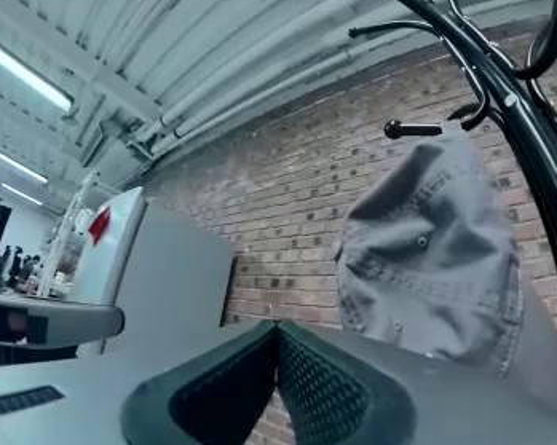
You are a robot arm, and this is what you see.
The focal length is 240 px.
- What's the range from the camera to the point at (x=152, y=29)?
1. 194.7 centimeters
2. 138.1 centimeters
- 2
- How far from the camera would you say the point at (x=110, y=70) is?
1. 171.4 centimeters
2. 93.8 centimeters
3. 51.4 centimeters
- 1
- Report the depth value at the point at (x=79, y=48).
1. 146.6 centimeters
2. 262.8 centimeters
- 1
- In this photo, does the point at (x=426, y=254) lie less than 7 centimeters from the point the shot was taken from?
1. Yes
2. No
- 2
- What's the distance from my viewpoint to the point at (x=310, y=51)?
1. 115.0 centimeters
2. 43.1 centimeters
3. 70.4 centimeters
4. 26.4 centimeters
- 1
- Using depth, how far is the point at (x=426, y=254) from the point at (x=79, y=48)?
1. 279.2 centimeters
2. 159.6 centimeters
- 1
